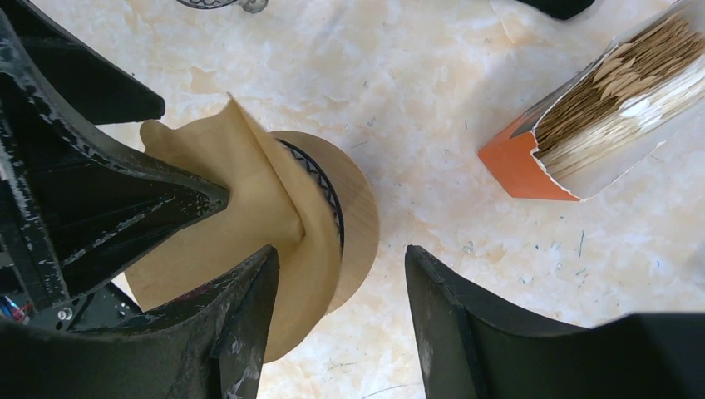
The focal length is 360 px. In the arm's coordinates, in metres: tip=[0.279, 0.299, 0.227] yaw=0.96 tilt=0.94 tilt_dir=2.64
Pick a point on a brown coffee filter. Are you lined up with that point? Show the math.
Brown coffee filter: at (278, 214)
Where the gripper would land, going straight down: (361, 243)
Error right in the picture ≈ -0.036 m
Error up in the picture ≈ 0.016 m
Picture right, in the arm's axes = (cos(yaw), sin(yaw)) = (cos(0.96), sin(0.96)) = (0.574, 0.819)
Picture up, in the arm's axes = (-sin(yaw), cos(yaw)) = (-0.819, 0.574)
Move = error right × picture right + error up × picture up = -0.036 × (0.574, 0.819) + 0.016 × (-0.819, 0.574) = (-0.034, -0.020) m
Goal = tip + move = (0.279, 0.299) + (-0.034, -0.020) = (0.245, 0.279) m
Distance to move = √((-0.034)² + (-0.020)²) = 0.039 m
Lined up (within 0.02 m)? 0.039 ≥ 0.02, so no
